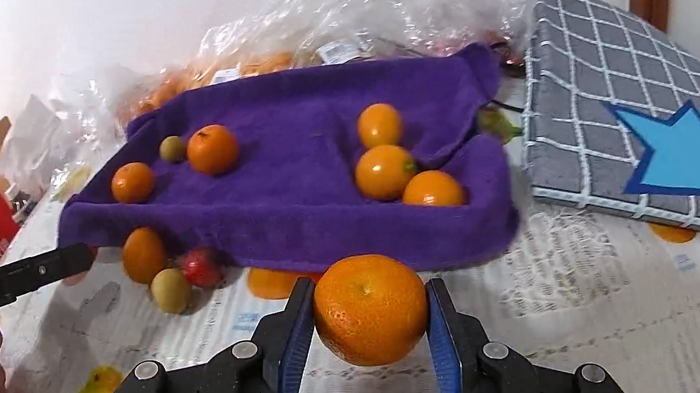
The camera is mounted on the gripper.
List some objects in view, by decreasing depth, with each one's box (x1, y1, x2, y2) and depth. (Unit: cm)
small green fruit: [160, 136, 187, 164]; 27.5 cm
purple cloth: [59, 45, 517, 272]; 21.6 cm
red fruit: [180, 248, 225, 288]; 16.6 cm
small green fruit: [150, 268, 191, 314]; 15.6 cm

